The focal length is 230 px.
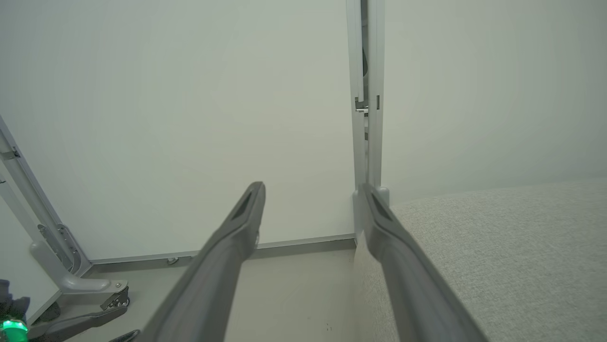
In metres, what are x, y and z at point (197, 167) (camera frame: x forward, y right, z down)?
(0.654, -0.297, -0.011)

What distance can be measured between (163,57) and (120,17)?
122 millimetres

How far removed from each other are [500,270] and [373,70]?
48.0cm

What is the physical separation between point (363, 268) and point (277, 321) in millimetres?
353

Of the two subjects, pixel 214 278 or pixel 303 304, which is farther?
pixel 303 304

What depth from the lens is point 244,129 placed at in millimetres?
616

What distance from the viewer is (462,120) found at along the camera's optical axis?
608 mm

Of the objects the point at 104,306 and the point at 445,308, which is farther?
the point at 104,306

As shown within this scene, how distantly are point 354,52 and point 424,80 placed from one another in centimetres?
19.0

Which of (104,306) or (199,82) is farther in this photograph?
(104,306)

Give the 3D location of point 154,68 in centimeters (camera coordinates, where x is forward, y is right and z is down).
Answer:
(55.2, -36.2, -25.1)

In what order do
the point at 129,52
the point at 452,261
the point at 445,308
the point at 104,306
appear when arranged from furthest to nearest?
the point at 104,306 → the point at 129,52 → the point at 452,261 → the point at 445,308

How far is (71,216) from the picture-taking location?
71.1cm

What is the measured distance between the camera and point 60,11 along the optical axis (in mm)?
495

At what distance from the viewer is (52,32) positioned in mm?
511

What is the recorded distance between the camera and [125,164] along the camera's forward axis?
0.646 meters

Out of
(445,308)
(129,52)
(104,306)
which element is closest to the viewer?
(445,308)

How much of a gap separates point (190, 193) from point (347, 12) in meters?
0.632

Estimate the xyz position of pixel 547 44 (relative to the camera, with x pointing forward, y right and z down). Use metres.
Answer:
(0.533, 0.601, -0.313)

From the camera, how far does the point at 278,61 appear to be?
1.813 ft

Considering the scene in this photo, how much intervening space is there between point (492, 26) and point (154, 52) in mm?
799

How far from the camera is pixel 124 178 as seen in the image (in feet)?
2.175

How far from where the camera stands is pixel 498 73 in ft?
1.842
